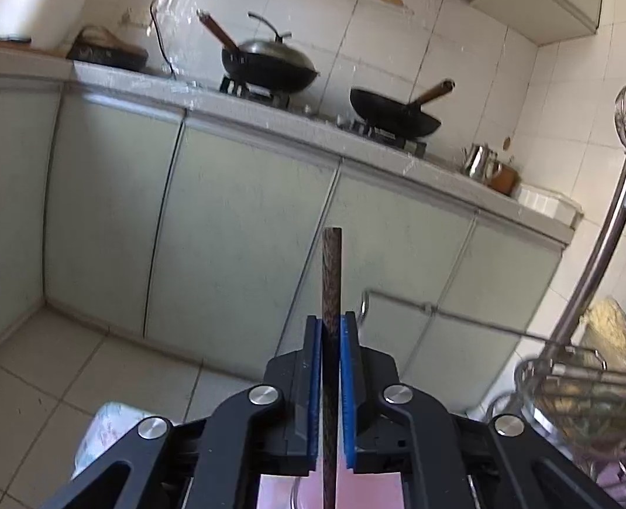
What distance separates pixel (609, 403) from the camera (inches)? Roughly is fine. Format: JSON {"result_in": 15}
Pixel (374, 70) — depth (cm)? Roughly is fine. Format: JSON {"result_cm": 125}
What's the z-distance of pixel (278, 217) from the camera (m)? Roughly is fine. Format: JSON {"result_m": 0.87}
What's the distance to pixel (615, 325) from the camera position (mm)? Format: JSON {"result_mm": 407}
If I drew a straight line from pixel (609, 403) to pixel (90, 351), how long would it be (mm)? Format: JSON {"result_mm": 1228}
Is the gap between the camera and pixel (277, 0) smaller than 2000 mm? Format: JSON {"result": true}
